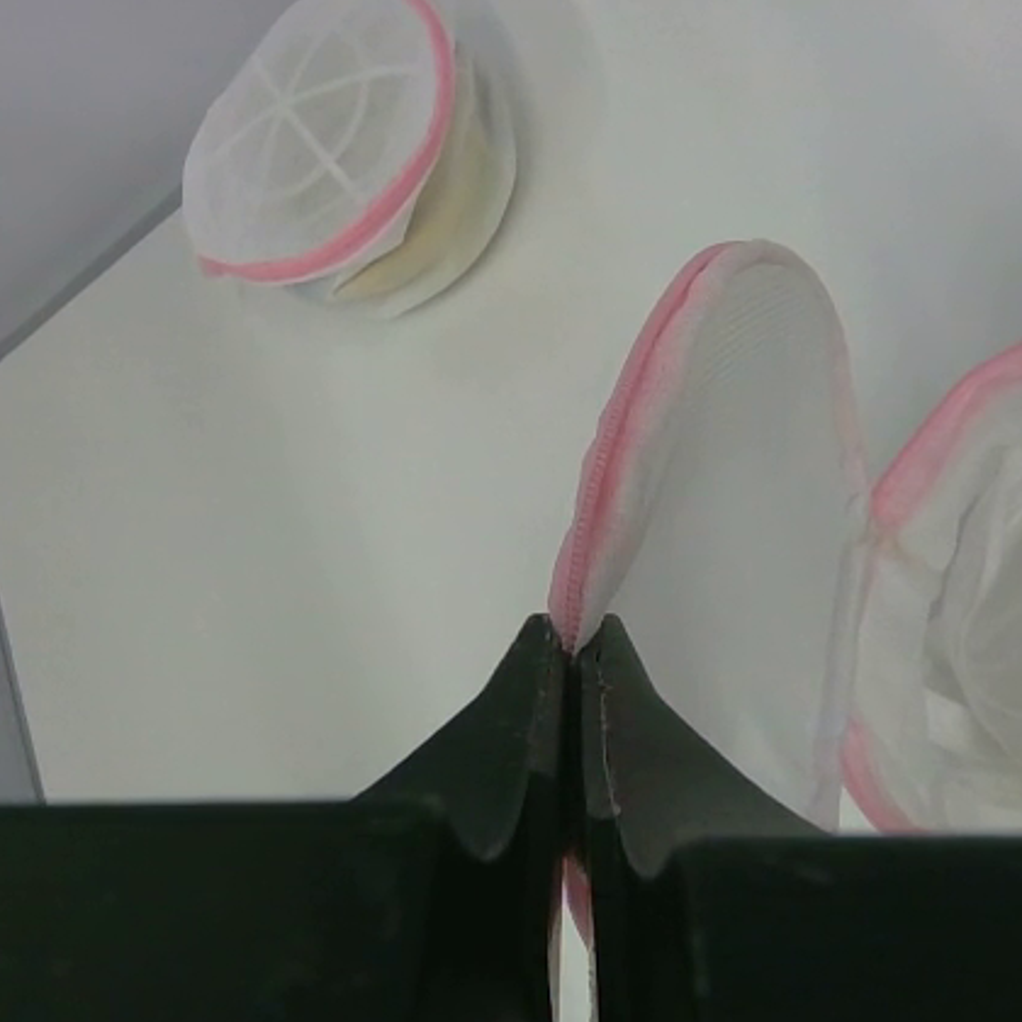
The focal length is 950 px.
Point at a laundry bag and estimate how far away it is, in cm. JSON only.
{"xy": [349, 169], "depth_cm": 42.8}
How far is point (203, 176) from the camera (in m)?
0.478
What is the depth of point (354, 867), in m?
0.033
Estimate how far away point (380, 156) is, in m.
0.424
